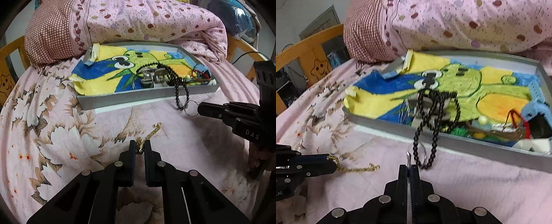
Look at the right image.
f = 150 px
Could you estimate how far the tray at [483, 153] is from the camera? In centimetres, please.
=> 14.2
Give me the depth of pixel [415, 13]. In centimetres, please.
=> 30.1
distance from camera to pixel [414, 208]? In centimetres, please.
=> 6.9
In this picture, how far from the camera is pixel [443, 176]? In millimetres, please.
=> 145
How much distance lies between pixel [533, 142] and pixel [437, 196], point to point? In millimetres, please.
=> 105
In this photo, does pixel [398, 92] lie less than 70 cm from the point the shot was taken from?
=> yes
